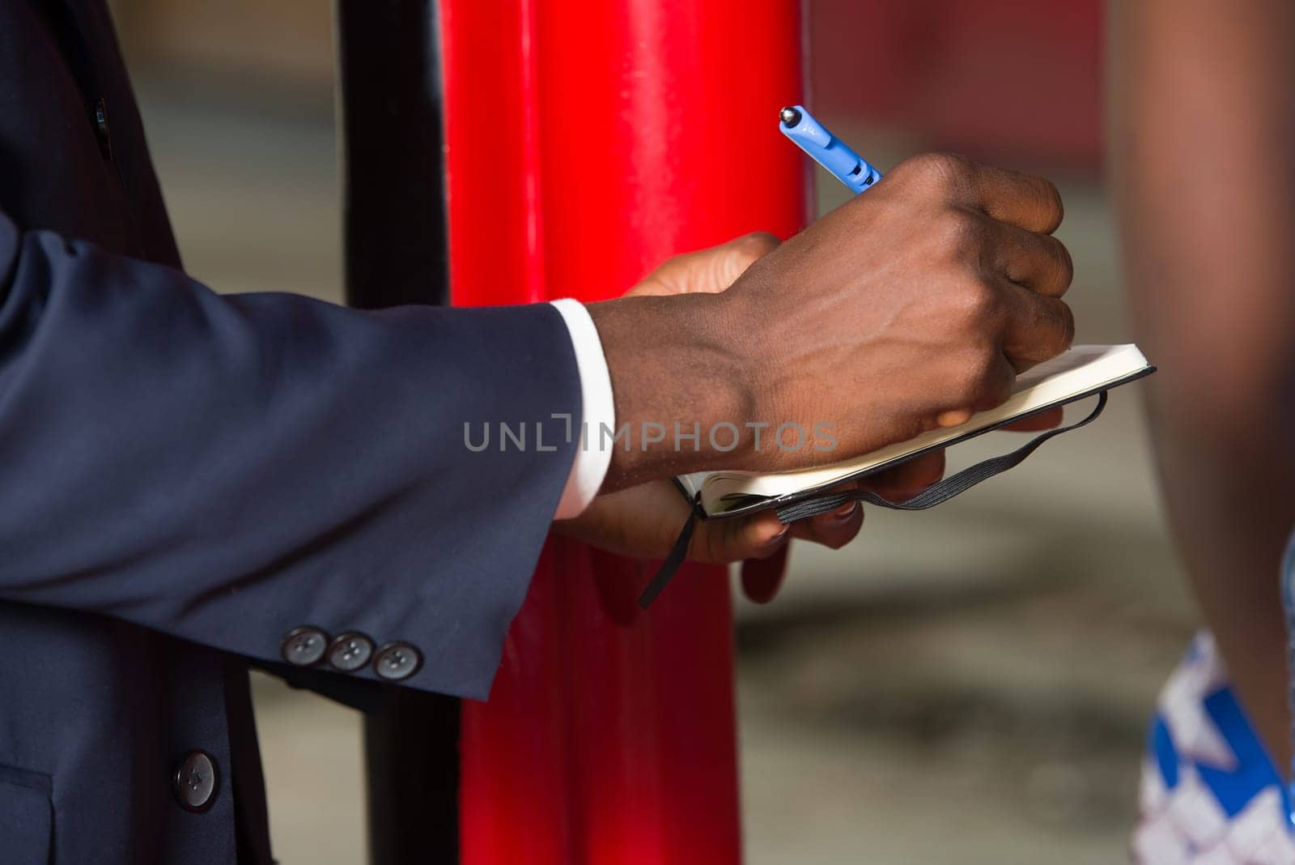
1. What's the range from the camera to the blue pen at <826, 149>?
Maybe 71.6 cm.
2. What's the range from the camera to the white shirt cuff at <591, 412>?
Maybe 63.8 cm.
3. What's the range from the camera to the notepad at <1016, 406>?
Maybe 69.6 cm.
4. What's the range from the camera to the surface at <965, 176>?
Maybe 66.9 cm.
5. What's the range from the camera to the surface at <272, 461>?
Maybe 60.9 cm.
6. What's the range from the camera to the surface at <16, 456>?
Maybe 59.3 cm.
